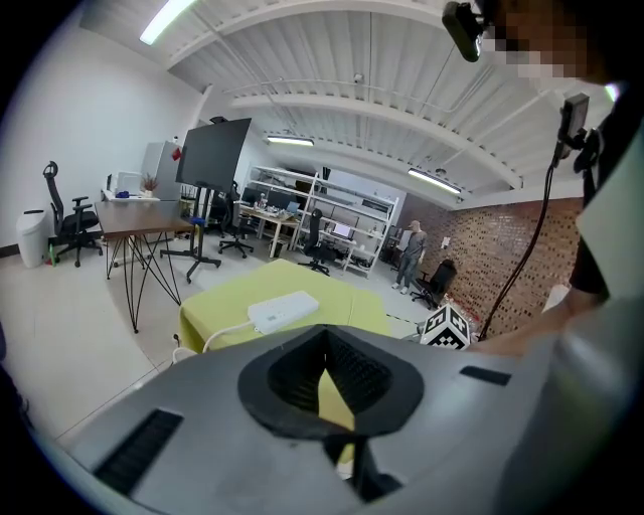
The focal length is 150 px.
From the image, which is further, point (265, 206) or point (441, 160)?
point (265, 206)

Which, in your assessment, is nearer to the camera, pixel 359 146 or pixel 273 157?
pixel 359 146

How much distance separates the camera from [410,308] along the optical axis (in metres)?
2.611

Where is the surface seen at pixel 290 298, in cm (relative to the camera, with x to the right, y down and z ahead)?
(-10.3, 13.5, 46.2)

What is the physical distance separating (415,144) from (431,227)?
3.195 meters

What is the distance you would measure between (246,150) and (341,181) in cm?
327.9

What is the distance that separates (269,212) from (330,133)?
229.9 centimetres

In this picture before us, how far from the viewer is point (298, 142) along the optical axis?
2.821 meters

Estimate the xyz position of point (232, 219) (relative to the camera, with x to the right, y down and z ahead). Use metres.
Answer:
(-1.449, -0.573, 2.202)

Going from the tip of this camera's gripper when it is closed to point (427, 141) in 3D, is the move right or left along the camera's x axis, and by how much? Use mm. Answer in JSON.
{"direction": "right", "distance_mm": 1782}

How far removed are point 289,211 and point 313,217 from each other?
0.801 metres

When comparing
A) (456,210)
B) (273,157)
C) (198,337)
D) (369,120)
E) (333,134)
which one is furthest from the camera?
(273,157)

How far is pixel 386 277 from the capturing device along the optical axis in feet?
13.570

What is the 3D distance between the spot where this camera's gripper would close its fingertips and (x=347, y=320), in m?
0.430

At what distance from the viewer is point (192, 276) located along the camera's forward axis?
1451 millimetres

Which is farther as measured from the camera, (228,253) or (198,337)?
(228,253)

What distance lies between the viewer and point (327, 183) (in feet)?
11.052

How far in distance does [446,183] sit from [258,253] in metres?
3.994

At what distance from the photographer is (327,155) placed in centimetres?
365.8

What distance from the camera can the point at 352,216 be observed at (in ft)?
15.958

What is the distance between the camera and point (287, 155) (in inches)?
153.17

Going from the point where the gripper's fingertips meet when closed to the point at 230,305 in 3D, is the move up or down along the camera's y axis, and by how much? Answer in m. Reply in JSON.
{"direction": "down", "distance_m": 0.087}

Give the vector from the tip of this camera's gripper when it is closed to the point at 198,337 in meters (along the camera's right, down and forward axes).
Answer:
(-0.342, 0.168, 0.201)

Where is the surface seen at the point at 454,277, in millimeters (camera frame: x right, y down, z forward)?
(2938, 490, 2768)

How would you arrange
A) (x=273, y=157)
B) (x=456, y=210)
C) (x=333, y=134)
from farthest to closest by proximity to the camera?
(x=273, y=157) → (x=456, y=210) → (x=333, y=134)

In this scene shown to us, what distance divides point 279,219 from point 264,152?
110.72 inches

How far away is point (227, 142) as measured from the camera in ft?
3.540
